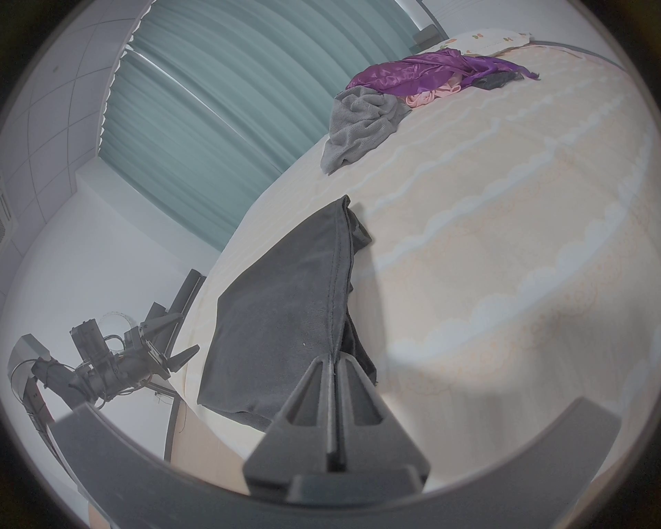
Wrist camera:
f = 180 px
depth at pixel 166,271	200.6 centimetres
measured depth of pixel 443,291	9.6 centimetres
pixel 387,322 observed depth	11.1 centimetres
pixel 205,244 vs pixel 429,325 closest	pixel 429,325
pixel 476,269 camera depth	8.7 centimetres
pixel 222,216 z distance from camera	196.9 centimetres
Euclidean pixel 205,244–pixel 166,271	72.0 centimetres
